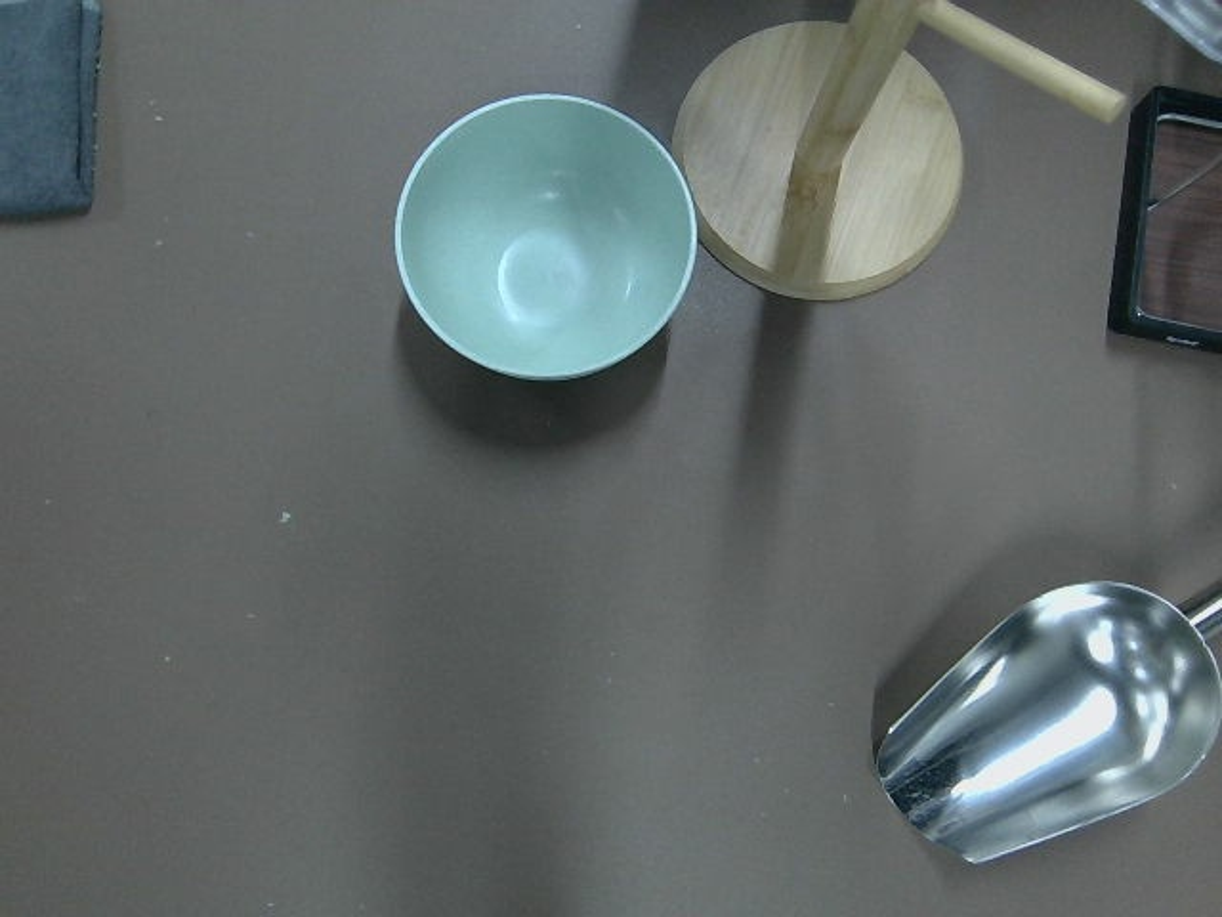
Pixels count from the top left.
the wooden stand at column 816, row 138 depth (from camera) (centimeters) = 42.0
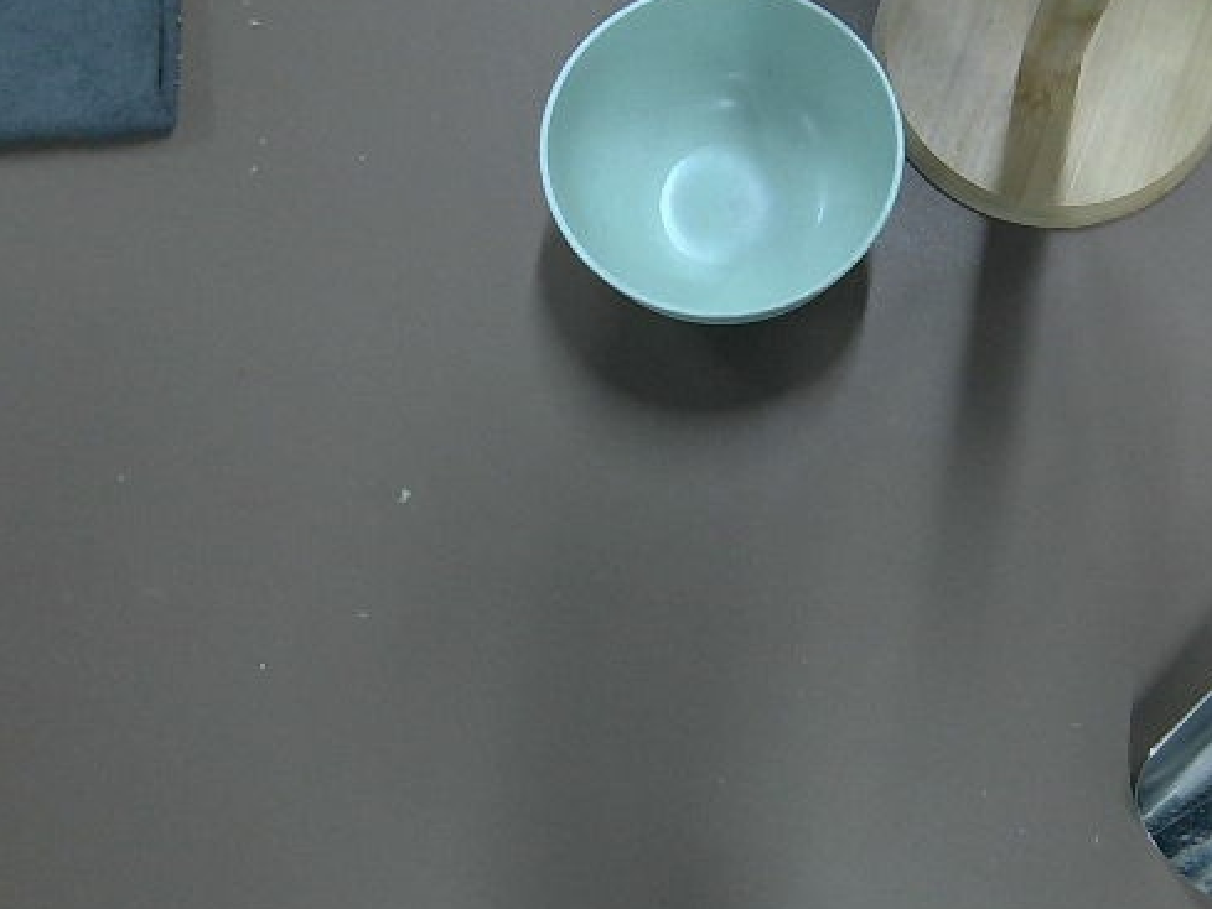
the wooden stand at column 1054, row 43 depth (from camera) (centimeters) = 45.0
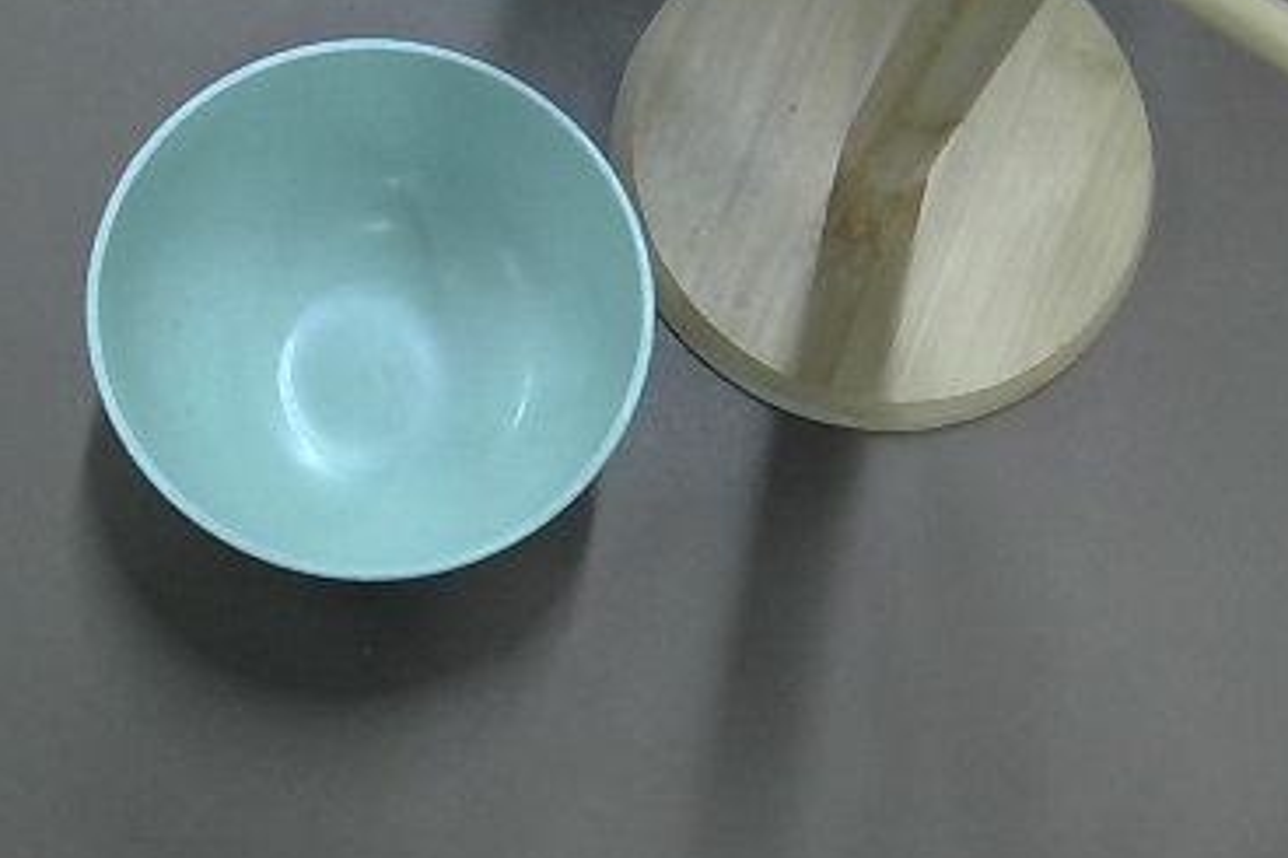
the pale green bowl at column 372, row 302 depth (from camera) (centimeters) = 43.1
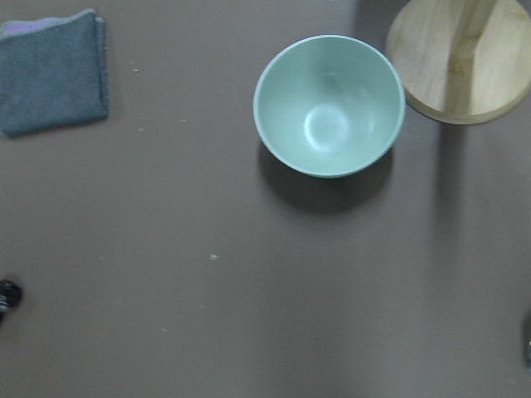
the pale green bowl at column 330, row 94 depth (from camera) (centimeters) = 46.0
